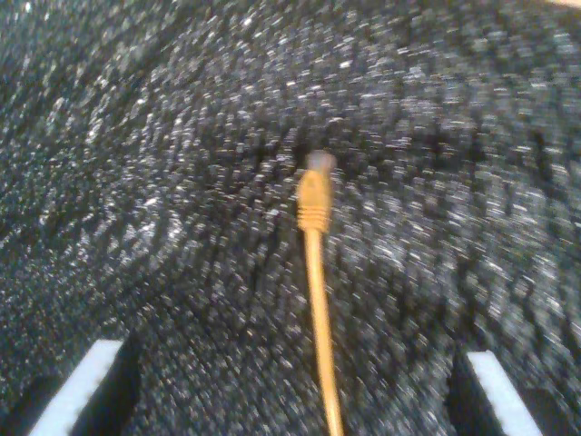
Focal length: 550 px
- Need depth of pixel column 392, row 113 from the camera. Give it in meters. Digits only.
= 0.265
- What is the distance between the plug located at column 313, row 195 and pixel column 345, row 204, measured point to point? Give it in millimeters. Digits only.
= 16
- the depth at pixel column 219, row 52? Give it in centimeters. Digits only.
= 26.7
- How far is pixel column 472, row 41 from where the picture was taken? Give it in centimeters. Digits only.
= 27.3
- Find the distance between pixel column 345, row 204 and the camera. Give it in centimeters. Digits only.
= 26.1
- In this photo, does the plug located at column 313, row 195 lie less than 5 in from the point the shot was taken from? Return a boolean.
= false
